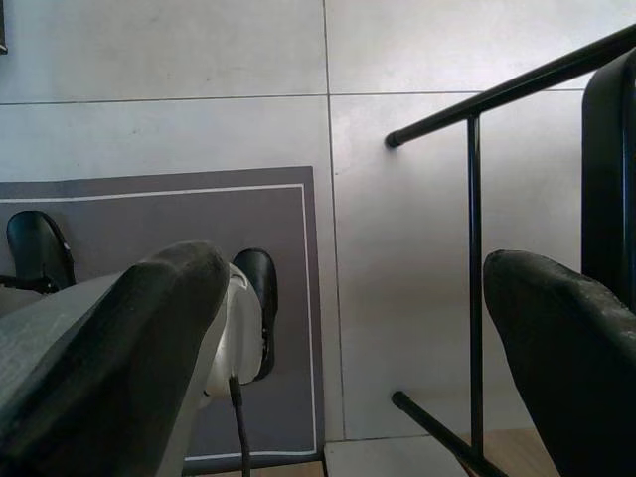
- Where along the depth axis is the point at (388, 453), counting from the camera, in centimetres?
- Somewhere near 66.7 cm.
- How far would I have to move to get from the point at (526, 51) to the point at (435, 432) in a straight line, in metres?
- ~0.598 m
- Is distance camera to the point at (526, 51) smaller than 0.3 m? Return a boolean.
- False
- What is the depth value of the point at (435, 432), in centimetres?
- Around 57.3 cm.
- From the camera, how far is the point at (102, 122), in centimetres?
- It's 60.5 cm away.
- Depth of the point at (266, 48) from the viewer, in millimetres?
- The depth is 604 mm.
